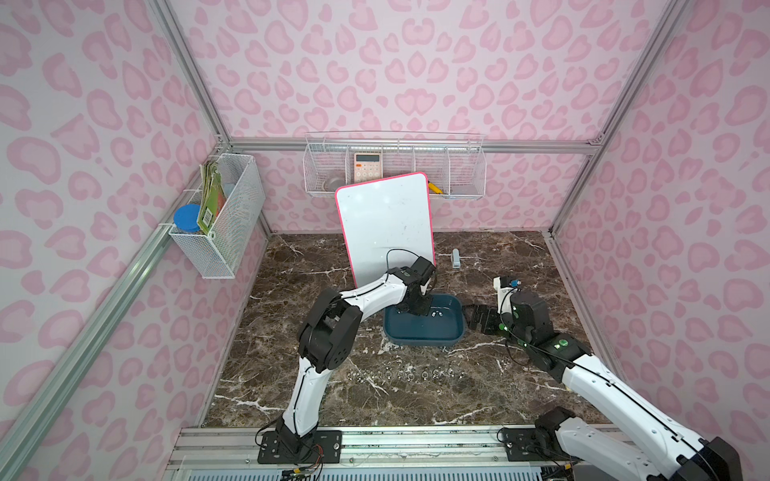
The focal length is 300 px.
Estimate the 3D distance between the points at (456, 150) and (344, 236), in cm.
45.3
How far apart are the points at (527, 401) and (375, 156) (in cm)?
84.5
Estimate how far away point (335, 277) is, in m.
1.09
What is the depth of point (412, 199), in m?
0.92
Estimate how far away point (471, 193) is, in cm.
101.6
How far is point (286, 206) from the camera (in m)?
1.18
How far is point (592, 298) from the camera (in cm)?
106.0
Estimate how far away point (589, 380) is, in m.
0.51
